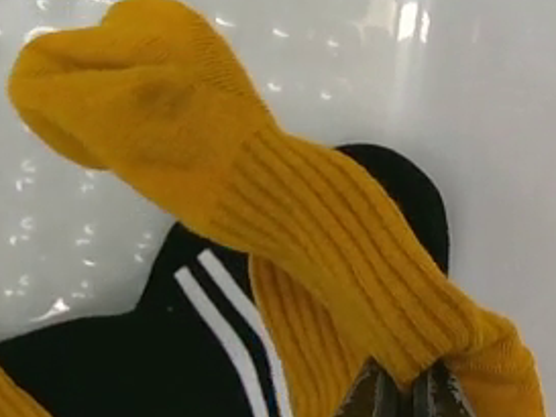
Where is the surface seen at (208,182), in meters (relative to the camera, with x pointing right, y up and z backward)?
(-0.012, 0.004, -0.146)

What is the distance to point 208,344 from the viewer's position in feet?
0.870

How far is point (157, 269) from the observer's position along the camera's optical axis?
263 mm

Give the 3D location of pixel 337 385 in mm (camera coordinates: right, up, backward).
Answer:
(11, -33, -147)

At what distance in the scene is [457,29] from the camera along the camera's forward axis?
0.269 meters

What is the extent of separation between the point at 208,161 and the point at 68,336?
0.132 metres

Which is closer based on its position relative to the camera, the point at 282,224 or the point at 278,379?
the point at 282,224

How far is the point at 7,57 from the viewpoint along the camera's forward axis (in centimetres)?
25.2

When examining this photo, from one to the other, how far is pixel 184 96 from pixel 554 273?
12.6 centimetres

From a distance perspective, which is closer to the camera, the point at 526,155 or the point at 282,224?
the point at 282,224

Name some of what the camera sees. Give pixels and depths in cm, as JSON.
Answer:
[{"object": "black sock", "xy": [125, 383], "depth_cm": 26.0}, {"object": "mustard sock", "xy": [245, 182], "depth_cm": 14.5}]

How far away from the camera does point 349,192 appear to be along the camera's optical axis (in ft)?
0.472

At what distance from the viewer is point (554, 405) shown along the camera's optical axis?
21.5 centimetres

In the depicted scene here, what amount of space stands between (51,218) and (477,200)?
13.4cm

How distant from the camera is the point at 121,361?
0.260 meters

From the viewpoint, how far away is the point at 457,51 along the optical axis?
26.9 cm

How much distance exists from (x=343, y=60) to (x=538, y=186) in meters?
0.082
